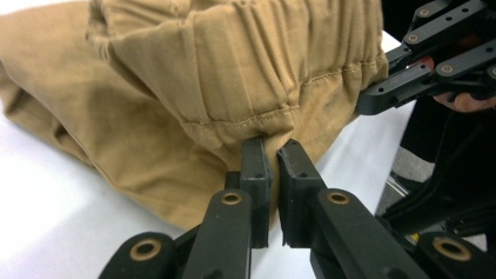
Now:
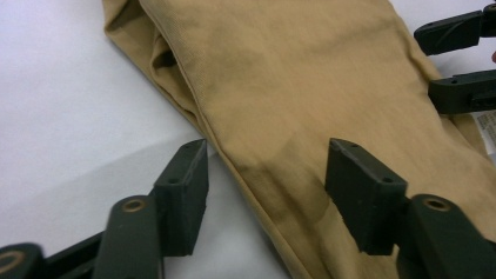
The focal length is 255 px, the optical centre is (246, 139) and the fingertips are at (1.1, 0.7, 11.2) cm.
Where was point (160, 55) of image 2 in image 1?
[59, 126]
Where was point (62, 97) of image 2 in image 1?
out of view
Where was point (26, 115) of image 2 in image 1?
out of view
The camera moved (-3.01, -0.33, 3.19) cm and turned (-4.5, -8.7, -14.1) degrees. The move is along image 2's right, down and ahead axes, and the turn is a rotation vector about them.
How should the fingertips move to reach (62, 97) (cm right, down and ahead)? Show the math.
Match in image 1: out of view, so can't triangulate
Estimated depth: about 10.2 cm
Right of the camera = (x - centre x) * depth / focal length = (62 - 246) * 10.2 / 255 = -7.4 cm
Down from the camera = (y - centre y) * depth / focal length = (97 - 139) * 10.2 / 255 = -1.7 cm
Offset = (right, down, depth) - fingertips = (-7.4, -1.7, 10.2) - (1.1, 0.7, 11.2) = (-8.5, -2.4, -1.0) cm
Between the fingers? no
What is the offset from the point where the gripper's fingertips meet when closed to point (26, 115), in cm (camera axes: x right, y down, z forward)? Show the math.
Match in image 1: out of view, so can't triangulate
Estimated depth: about 9.5 cm
Right of the camera = (x - centre x) * depth / focal length = (26 - 246) * 9.5 / 255 = -8.2 cm
Down from the camera = (y - centre y) * depth / focal length = (115 - 139) * 9.5 / 255 = -0.9 cm
Offset = (right, down, depth) - fingertips = (-8.2, -0.9, 9.5) - (1.1, 0.7, 11.2) = (-9.3, -1.6, -1.7) cm
Between the fingers? no
